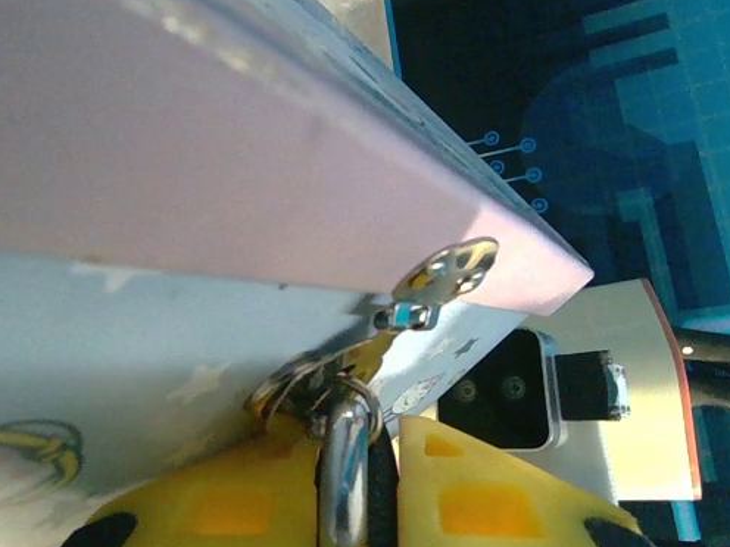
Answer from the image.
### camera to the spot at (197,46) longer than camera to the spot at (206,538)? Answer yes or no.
No

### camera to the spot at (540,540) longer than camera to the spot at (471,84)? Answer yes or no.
No

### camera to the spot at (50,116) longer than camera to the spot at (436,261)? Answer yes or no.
No

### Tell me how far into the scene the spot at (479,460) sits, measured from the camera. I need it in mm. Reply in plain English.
The image puts the spot at (479,460) at a depth of 78mm.

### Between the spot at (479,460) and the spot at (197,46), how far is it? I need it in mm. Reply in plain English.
A string stretched from the spot at (197,46) to the spot at (479,460) would measure 62mm.

